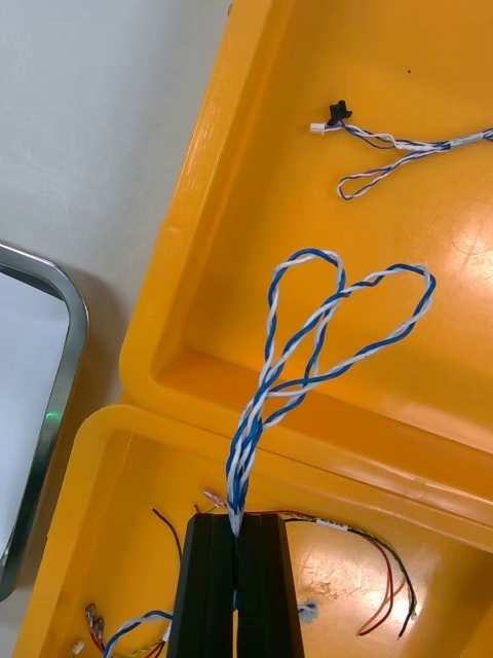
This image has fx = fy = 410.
What is the distance between the camera and pixel x=295, y=375?
Answer: about 274 mm
Depth to pixel x=451, y=371, please.
Answer: about 271 mm
In this picture, how far from the camera is pixel x=356, y=84?
Answer: about 235 mm
how much behind pixel x=449, y=491 is pixel x=243, y=221
Answer: about 36 mm
How far are pixel x=129, y=618 and pixel x=451, y=371 from each other?
Answer: about 309 mm
